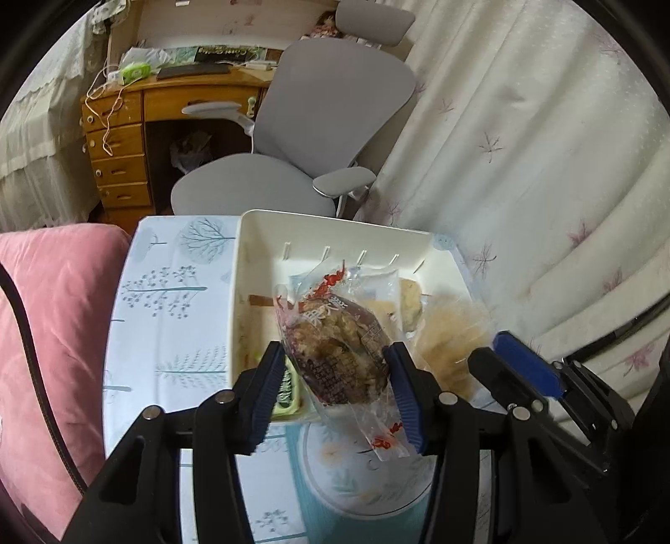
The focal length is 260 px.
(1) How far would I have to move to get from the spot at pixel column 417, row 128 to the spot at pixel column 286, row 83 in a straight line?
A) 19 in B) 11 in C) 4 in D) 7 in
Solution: A
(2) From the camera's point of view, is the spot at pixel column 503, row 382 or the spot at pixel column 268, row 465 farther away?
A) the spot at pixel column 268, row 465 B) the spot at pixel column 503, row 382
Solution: A
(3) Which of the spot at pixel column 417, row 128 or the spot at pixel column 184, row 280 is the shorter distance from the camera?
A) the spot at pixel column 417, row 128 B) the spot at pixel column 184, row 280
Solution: B
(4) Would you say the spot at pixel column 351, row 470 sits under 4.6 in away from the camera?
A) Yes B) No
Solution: B
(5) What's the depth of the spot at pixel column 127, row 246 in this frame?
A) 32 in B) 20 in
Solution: B
